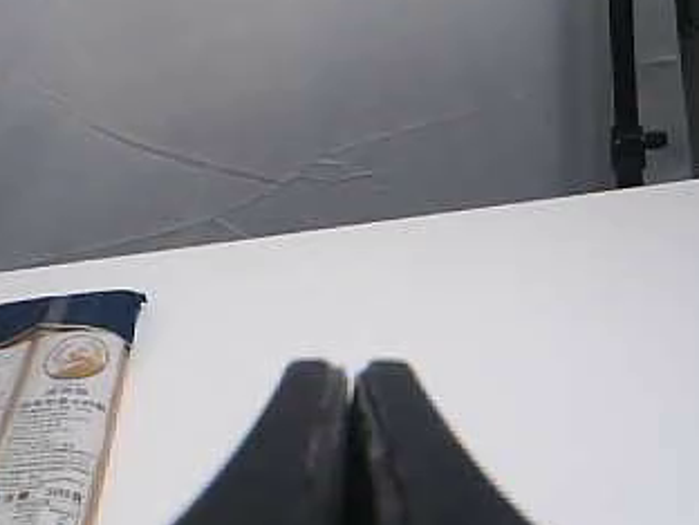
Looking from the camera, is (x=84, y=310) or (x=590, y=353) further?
(x=84, y=310)

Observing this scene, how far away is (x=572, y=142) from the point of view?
97.4 centimetres

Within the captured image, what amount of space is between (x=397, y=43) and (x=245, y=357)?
16.51 inches

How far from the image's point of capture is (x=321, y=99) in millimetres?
946

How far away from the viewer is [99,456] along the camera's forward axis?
1.692 ft

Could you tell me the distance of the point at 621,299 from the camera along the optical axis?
23.33 inches

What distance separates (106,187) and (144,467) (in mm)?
499

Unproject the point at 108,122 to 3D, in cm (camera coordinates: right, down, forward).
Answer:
(-20.9, -12.1, 94.8)

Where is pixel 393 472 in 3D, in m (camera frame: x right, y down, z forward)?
(0.004, 0.017, 0.092)

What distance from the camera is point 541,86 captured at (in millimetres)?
947

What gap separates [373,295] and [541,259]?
0.101 meters

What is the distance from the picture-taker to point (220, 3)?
0.906 meters

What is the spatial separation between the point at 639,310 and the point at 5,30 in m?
0.590

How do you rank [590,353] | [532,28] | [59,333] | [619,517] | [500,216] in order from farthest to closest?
[532,28], [500,216], [59,333], [590,353], [619,517]

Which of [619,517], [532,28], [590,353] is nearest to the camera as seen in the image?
[619,517]

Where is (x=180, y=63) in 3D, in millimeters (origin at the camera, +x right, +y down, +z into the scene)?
(-144, -169, 928)

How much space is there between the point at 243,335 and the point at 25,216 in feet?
1.447

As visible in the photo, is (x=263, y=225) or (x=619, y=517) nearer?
(x=619, y=517)

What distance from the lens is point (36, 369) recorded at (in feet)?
1.892

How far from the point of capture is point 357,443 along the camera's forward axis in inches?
3.89

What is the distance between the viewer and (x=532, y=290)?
2.013 ft

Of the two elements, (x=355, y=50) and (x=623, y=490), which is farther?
(x=355, y=50)

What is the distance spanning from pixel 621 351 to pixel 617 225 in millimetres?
143
